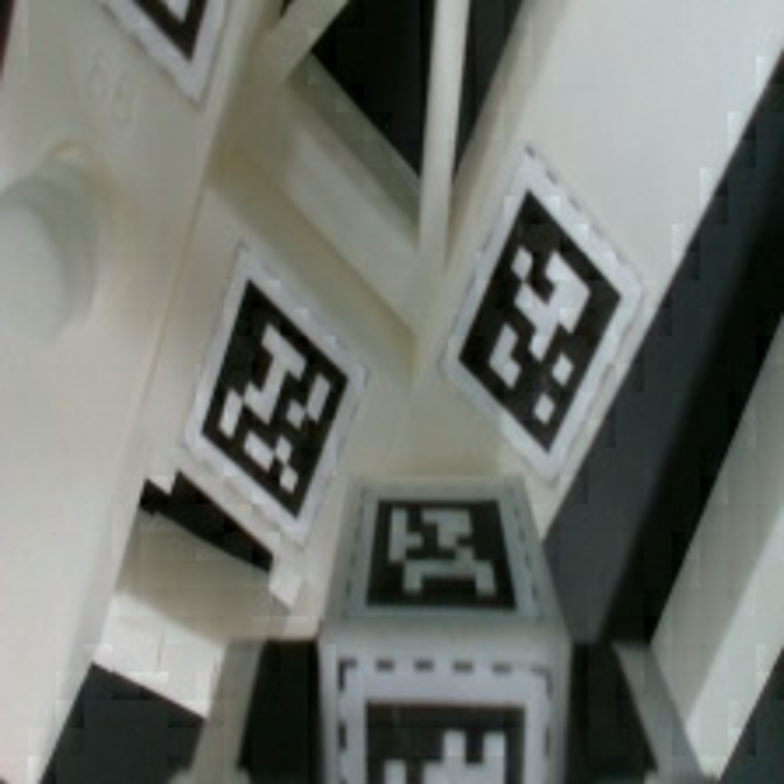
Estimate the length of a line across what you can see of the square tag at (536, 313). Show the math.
Real size ≈ 2.6 cm
Edges: (473, 283), (615, 351)
Size in pixels = √((615 − 473)² + (351 − 283)²) = 157 px
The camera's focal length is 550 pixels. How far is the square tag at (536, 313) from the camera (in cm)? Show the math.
Distance from the camera = focal length × real size ÷ size in pixels = 550 × 2.6 ÷ 157 = 9.1 cm
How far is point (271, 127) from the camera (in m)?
0.099
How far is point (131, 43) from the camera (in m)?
0.087
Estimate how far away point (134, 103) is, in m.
0.089
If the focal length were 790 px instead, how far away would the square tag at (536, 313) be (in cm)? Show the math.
Distance from the camera = focal length × real size ÷ size in pixels = 790 × 2.6 ÷ 157 = 13.1 cm
